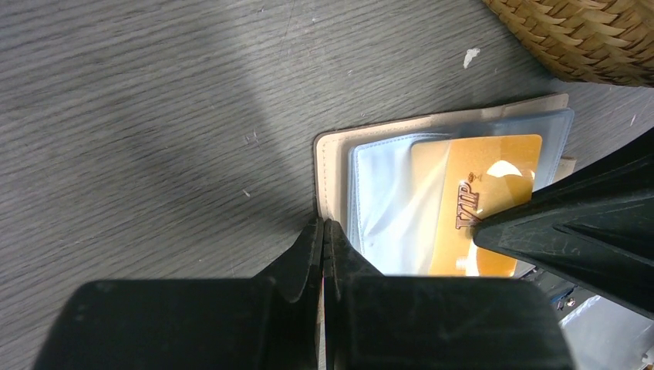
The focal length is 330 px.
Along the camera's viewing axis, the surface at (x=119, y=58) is 9 cm out.
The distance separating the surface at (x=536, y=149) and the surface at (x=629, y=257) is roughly 6 cm.
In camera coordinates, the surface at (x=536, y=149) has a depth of 16 cm.
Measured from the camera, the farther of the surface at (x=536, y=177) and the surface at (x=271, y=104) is the surface at (x=536, y=177).
